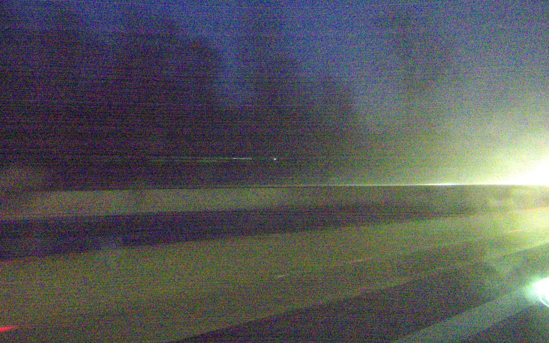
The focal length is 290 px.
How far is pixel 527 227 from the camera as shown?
22.1 feet

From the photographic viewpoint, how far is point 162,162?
105ft

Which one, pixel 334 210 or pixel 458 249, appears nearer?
pixel 458 249

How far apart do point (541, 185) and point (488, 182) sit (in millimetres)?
3561

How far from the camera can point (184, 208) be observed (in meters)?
4.54

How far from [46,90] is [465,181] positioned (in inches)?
1257

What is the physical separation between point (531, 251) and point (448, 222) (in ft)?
7.33

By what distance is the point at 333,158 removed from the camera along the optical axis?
4607cm

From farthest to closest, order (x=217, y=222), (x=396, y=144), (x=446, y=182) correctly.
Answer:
(x=396, y=144) → (x=446, y=182) → (x=217, y=222)

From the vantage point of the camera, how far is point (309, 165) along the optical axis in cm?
3972

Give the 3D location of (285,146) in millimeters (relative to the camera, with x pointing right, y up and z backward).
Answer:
(1575, 3471, -41841)

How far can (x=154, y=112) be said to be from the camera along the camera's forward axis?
30.6 metres

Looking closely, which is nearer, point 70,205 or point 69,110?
point 70,205

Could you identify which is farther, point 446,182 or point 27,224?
point 446,182

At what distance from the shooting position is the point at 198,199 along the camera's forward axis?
15.4ft

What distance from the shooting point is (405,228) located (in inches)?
175

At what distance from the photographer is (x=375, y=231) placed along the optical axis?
410 cm

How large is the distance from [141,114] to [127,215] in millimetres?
28921

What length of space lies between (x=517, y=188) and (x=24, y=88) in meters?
33.4

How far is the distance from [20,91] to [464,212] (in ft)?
102

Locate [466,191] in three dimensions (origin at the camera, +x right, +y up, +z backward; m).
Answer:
(5.35, -0.53, -7.93)

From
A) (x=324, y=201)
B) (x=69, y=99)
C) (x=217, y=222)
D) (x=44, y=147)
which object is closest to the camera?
(x=217, y=222)

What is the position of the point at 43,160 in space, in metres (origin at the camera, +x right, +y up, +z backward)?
(-22.22, 1.01, -27.57)
